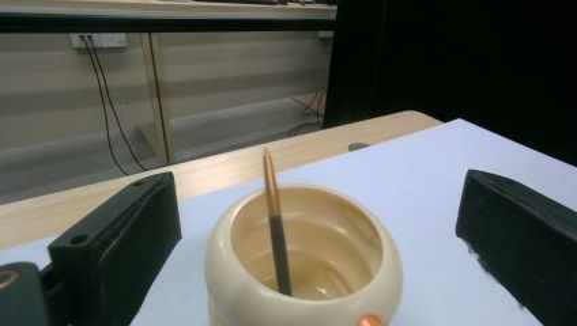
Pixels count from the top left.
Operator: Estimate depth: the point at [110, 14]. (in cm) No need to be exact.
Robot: 77 cm.
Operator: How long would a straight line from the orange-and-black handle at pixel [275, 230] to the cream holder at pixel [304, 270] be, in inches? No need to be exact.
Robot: 2 in.
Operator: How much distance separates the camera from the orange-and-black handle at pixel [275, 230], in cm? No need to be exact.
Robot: 17 cm.
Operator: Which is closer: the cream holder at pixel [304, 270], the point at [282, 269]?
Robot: The point at [282, 269].
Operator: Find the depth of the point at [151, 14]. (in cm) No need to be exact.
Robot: 87 cm.
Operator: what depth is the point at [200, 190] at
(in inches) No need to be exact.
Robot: 14 in.
